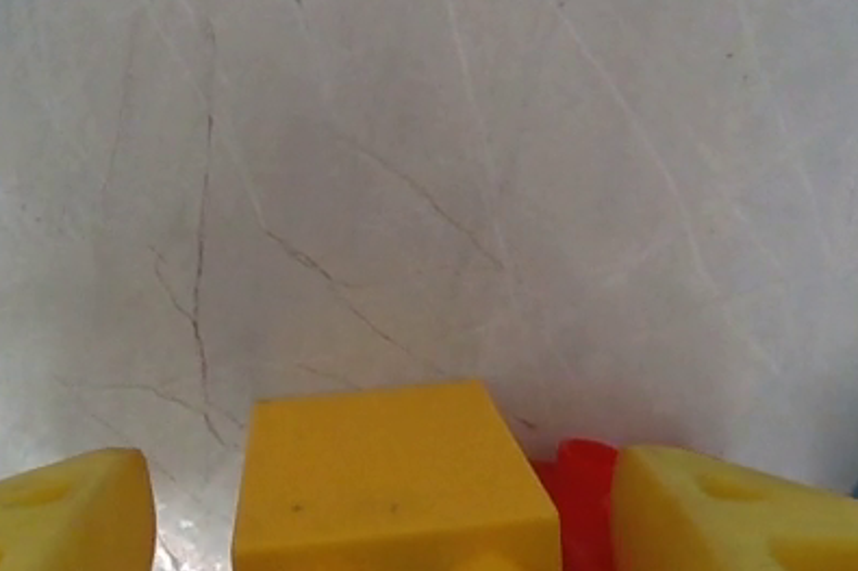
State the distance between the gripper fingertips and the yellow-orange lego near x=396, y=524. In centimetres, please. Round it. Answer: 1 centimetre
